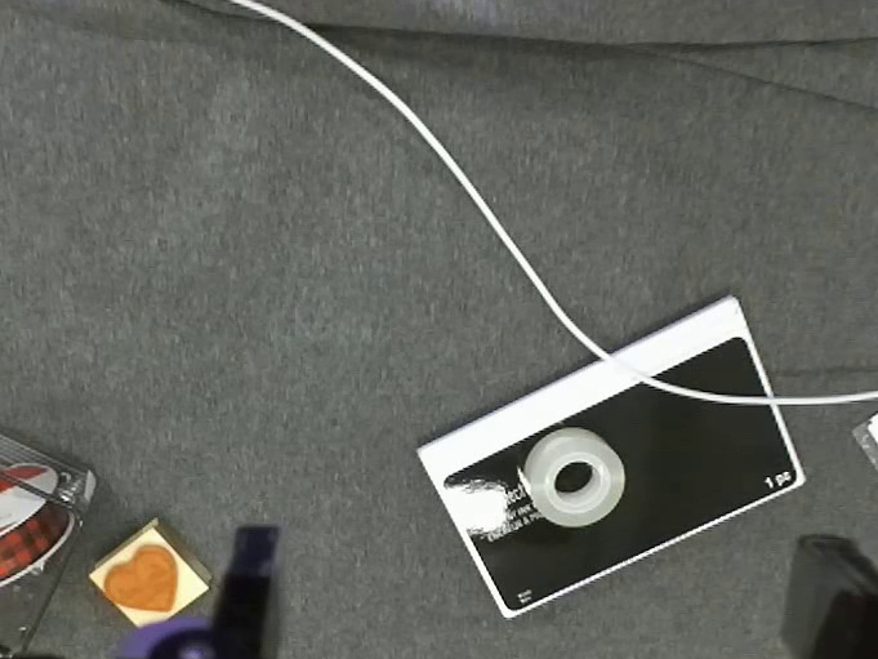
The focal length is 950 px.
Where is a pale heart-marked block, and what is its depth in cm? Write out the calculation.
Location: (151, 579)
Edge pixels: (122, 543), (177, 613)
Apparent size = sqrt((177 - 122)**2 + (613 - 543)**2) = 89 px
Actual size ~ 5.3 cm
Distance from the camera = focal length * actual size / apparent size = 950 * 5.3 / 89 = 56.6 cm
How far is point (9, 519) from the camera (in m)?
0.48
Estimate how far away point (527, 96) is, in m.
0.49
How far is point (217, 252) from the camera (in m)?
0.52
